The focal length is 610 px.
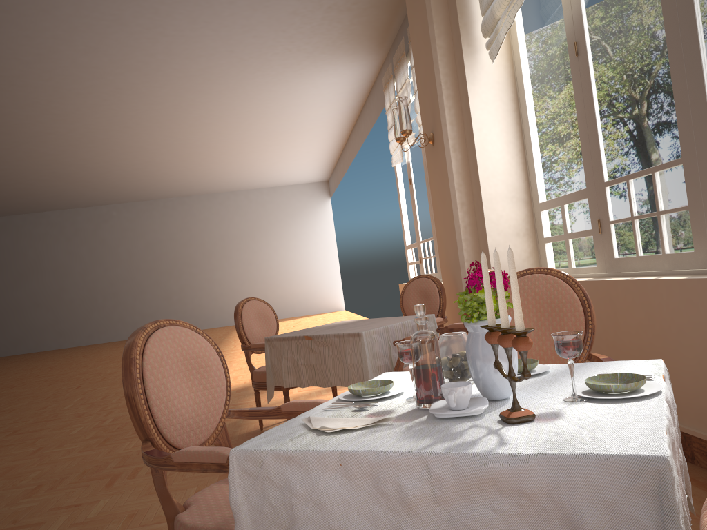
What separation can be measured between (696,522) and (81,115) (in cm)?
971

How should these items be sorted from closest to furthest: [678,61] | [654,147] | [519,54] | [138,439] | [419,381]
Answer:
[419,381], [678,61], [654,147], [519,54], [138,439]

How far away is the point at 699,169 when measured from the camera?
2573mm

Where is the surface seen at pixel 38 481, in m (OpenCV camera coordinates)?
(-1.91, 1.26, 3.70)

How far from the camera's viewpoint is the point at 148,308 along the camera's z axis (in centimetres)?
1804

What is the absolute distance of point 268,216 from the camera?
729 inches

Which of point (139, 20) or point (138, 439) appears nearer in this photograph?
point (138, 439)

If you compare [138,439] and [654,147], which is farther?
[138,439]

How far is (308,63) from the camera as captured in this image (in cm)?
849

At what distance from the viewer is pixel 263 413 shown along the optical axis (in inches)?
75.9

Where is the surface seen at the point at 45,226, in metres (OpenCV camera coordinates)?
(-8.92, -1.35, 17.75)

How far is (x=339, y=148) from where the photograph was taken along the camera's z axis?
14.3 metres

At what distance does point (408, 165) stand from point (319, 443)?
6.82 meters

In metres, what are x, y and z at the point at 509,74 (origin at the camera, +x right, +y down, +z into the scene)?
(1.08, -1.37, 4.25)

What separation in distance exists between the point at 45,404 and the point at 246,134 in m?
6.67

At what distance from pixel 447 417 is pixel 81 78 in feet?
26.9

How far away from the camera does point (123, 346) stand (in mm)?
15098

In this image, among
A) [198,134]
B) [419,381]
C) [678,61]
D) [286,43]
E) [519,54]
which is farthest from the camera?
[198,134]

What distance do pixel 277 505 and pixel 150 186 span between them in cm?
1594

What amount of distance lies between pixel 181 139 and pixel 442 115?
835 centimetres

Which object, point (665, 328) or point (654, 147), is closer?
point (665, 328)

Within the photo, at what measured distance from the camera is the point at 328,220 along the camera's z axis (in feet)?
61.4

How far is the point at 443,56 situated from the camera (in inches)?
173
